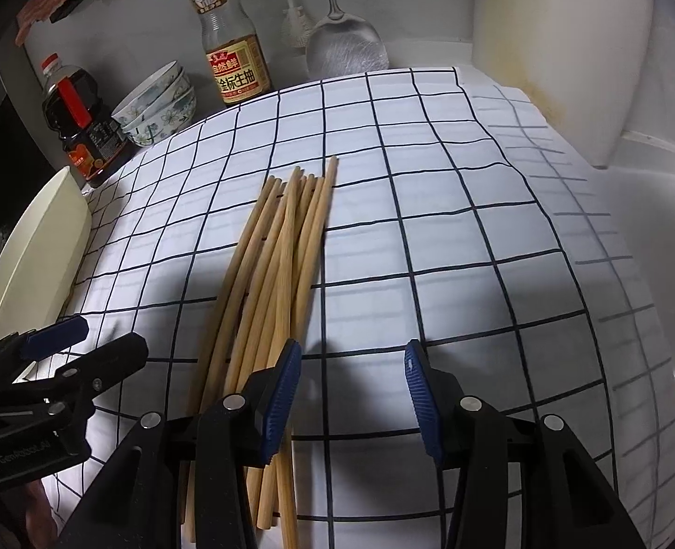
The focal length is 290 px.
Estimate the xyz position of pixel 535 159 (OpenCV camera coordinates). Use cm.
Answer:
(16.1, -9.6, 18.0)

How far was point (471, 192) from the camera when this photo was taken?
16.7 centimetres

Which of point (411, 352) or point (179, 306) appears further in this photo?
point (179, 306)

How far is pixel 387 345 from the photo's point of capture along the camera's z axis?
0.130 metres

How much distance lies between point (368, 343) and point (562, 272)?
0.118 m

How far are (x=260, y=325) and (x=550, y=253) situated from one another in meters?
0.169

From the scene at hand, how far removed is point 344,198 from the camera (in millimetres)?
186

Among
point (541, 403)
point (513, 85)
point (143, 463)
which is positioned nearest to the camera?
point (143, 463)

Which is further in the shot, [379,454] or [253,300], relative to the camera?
[253,300]

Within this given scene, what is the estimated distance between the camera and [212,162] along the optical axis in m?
0.251

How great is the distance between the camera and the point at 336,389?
4.87 inches

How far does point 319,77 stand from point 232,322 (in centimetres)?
28.2

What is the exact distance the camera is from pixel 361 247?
6.40 inches

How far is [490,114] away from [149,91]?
0.378 metres

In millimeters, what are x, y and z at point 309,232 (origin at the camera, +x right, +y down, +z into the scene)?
(-17, -25, 174)

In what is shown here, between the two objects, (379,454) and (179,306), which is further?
(179,306)

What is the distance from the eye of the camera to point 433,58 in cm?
31.7

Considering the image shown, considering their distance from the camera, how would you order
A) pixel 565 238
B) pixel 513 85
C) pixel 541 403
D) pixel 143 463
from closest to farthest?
pixel 143 463, pixel 541 403, pixel 565 238, pixel 513 85

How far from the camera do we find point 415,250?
15.5cm

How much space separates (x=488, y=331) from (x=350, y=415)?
7.6 centimetres

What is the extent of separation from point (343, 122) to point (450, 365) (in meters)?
0.224

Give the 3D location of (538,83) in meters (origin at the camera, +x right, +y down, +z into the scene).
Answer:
(0.209, -0.207, 0.198)

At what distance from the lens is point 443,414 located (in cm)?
7.0
